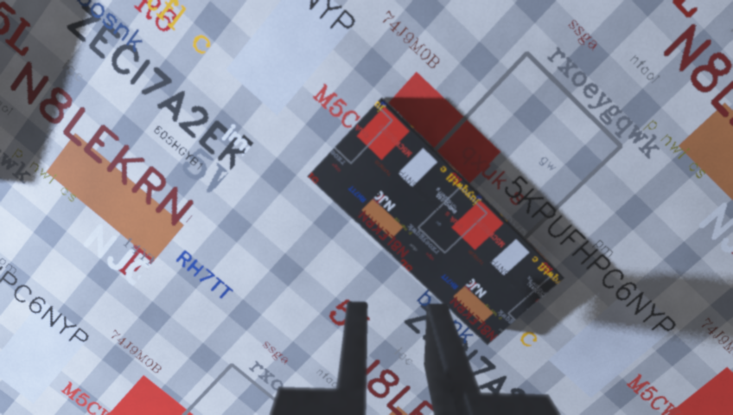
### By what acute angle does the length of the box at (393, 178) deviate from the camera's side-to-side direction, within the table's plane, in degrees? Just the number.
44

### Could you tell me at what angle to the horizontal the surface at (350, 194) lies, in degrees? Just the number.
0

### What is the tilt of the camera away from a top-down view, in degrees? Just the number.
13

